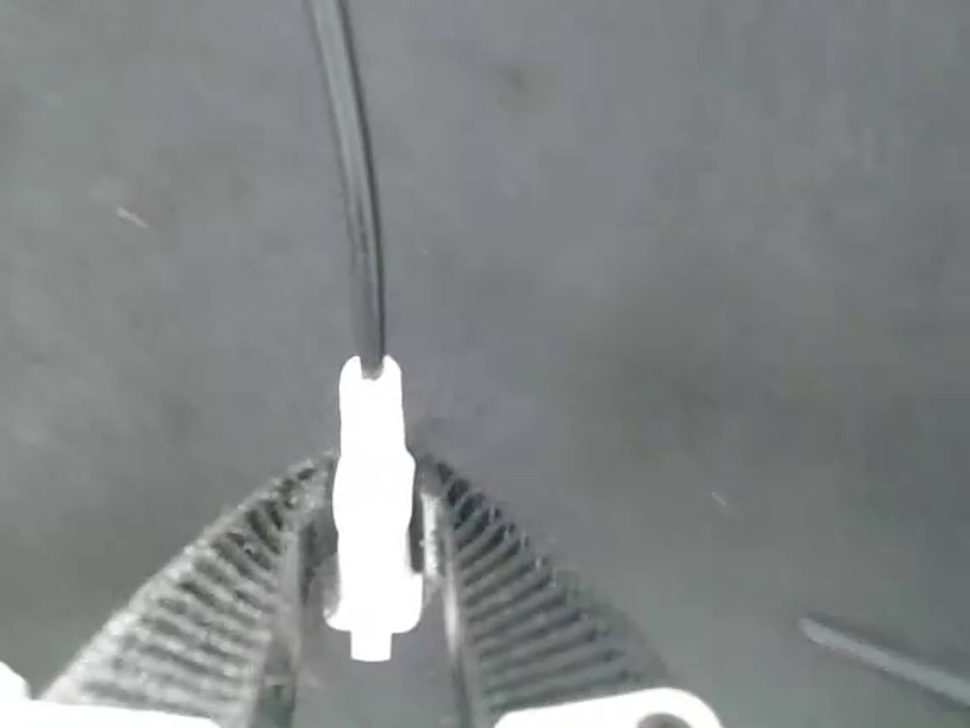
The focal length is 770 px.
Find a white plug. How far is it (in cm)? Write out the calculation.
Position in the image: (380, 601)
Edges: (332, 507), (410, 510)
Size in the image = √((410 - 332)² + (510 - 507)²) = 78 px
Physical size ≈ 1.2 cm
Depth = focal length · physical size / size in the image = 770 · 1.2 / 78 = 11.8 cm
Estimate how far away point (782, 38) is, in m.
0.198
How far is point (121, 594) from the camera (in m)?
0.216
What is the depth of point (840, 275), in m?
0.204
